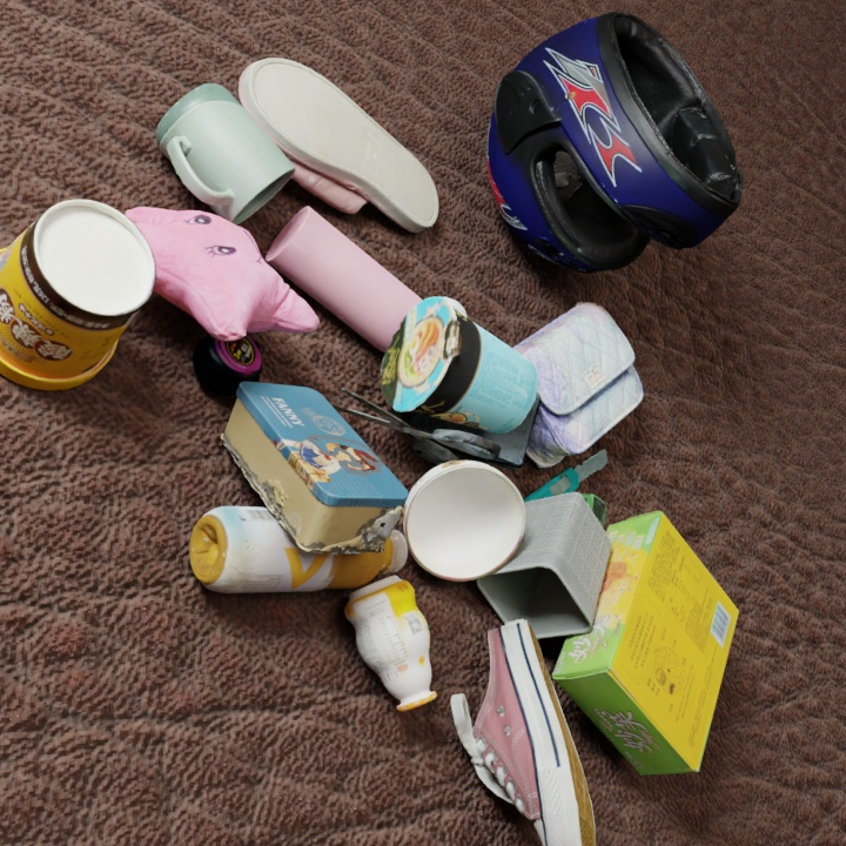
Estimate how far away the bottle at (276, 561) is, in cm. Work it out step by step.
Edges: (188, 549), (407, 549)
Actual size ≈ 17.9 cm
Apparent size = 407 - 188 = 219 px
Focal length ≈ 1080 px
Distance = focal length × actual size / apparent size = 1080 × 17.9 / 219 = 88.3 cm
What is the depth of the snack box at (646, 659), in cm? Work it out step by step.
Edges: (674, 526), (617, 750)
Actual size ≈ 22.8 cm
Apparent size = √((674 - 617)² + (750 - 526)²) = 231 px
Distance = focal length × actual size / apparent size = 1080 × 22.8 / 231 = 106.6 cm
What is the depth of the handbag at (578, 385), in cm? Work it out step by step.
Edges: (526, 453), (640, 377)
Actual size ≈ 15.0 cm
Apparent size = √((640 - 526)² + (453 - 377)²) = 137 px
Distance = focal length × actual size / apparent size = 1080 × 15.0 / 137 = 118.2 cm
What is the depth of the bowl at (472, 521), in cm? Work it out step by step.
Edges: (402, 521), (526, 521)
Actual size ≈ 11.5 cm
Apparent size = 526 - 402 = 124 px
Distance = focal length × actual size / apparent size = 1080 × 11.5 / 124 = 100.2 cm
